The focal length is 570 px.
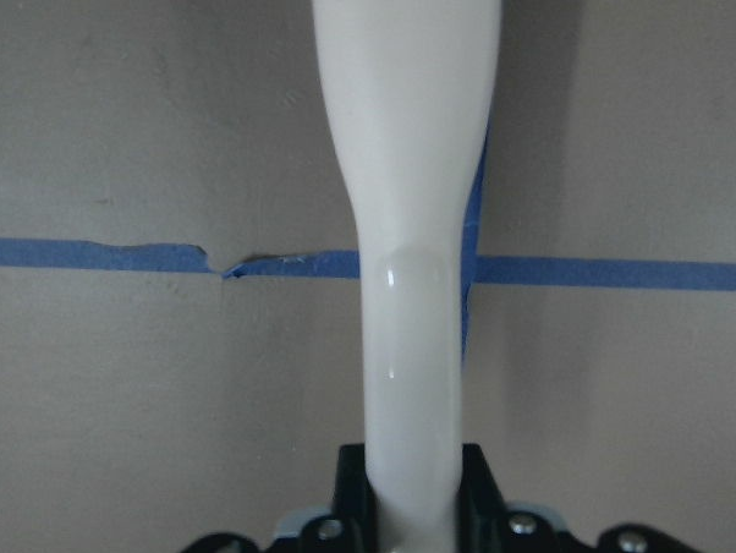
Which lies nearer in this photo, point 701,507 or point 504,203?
point 504,203

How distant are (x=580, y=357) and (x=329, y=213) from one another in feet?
0.331

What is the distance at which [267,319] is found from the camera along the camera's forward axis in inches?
7.67

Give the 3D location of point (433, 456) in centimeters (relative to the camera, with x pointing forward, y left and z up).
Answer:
(12.9, -1.5, -4.1)

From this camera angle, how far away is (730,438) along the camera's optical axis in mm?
211

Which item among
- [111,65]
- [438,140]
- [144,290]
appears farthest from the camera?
[144,290]

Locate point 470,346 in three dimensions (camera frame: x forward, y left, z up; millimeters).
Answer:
(198, -35, -24)

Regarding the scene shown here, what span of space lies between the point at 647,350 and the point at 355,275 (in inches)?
4.14

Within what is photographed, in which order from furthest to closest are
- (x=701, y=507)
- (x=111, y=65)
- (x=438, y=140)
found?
(x=701, y=507)
(x=111, y=65)
(x=438, y=140)

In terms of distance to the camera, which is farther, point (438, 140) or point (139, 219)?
point (139, 219)

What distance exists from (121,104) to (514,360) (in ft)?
0.497

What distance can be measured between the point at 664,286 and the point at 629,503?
93 millimetres

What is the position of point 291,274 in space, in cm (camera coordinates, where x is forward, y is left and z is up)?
(18.8, 2.5, 0.1)

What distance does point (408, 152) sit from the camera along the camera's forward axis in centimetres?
11.6

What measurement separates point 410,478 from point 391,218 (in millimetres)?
59

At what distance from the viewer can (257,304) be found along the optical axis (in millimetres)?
193

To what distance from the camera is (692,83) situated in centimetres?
16.4

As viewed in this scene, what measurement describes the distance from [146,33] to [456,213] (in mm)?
106

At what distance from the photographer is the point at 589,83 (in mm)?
164

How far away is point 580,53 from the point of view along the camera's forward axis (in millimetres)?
161

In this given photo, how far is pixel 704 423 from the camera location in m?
0.209

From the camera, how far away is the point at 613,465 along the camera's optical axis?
0.216 metres

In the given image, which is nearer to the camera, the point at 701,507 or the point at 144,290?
the point at 144,290
